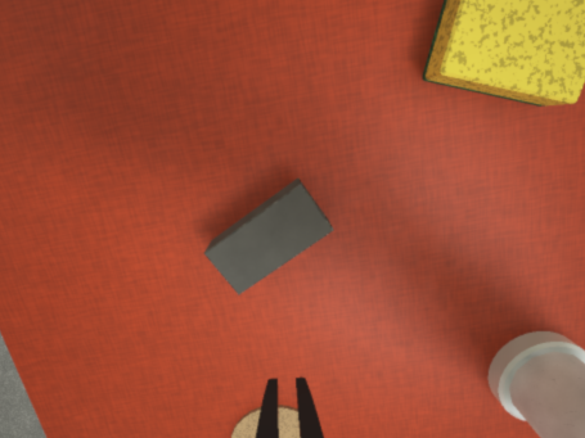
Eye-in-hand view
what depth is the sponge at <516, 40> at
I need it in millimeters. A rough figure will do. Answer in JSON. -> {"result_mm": 247}
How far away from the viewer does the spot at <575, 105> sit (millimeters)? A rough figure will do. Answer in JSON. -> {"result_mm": 294}
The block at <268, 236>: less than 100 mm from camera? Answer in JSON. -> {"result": false}
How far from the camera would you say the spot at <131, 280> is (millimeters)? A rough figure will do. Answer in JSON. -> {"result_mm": 318}
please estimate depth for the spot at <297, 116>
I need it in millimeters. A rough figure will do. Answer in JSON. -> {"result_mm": 288}
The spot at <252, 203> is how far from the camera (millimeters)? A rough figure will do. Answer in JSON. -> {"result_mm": 304}
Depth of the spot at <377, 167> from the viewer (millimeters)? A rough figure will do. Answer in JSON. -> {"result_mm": 300}
